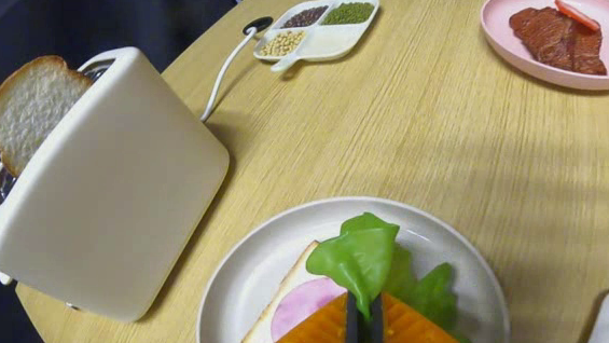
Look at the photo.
(1) distance camera the round white plate near [238, 280]
(Unit: inches) No need to be exact. Return JSON.
Solution: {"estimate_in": 10}
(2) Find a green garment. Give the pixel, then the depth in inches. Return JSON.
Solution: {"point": null, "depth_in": null}
(3) Which lies at a shorter distance from the camera: pixel [203, 44] or pixel [599, 197]? Return JSON.
Solution: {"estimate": "pixel [599, 197]"}
(4) Find the distance between pixel [341, 139] and the camera. (Unit: inches) No need to be exact. Return JSON.
Solution: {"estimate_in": 13}
(5) I'd like the distance from the camera to the leafy greens near [365, 257]. (Unit: inches) No need to be exact. Return JSON.
Solution: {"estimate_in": 6}
(6) Which one is deeper in the image, the cream toaster near [109, 189] or pixel [554, 330]? Return JSON.
Solution: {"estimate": "cream toaster near [109, 189]"}
